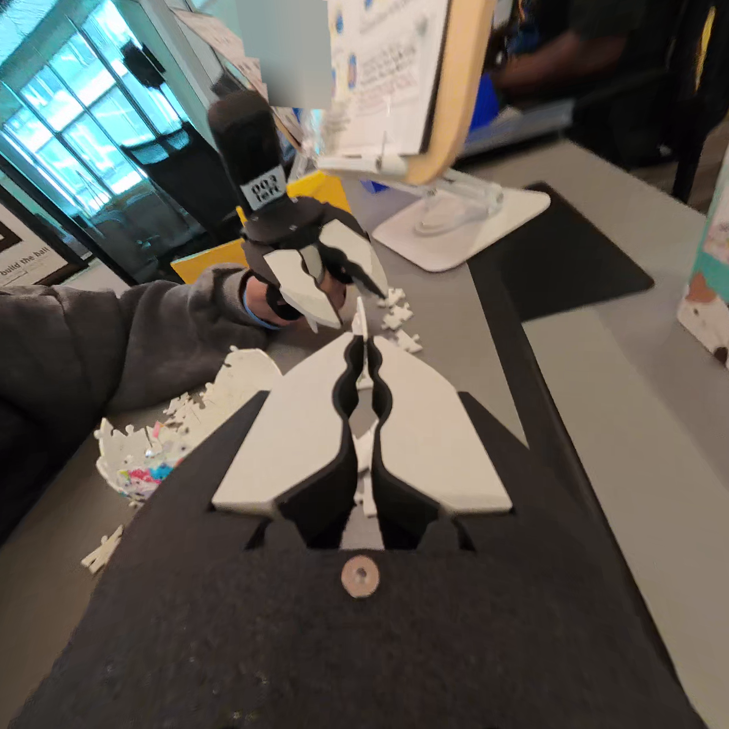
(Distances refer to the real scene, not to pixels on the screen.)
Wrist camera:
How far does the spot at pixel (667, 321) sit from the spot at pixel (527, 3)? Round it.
about 94 centimeters
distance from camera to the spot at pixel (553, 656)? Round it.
about 4 centimeters
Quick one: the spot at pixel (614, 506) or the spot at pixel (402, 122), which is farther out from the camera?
the spot at pixel (402, 122)
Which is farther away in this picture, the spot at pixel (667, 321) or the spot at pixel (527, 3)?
the spot at pixel (527, 3)
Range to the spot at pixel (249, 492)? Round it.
about 7 centimeters
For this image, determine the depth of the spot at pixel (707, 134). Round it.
about 54 centimeters
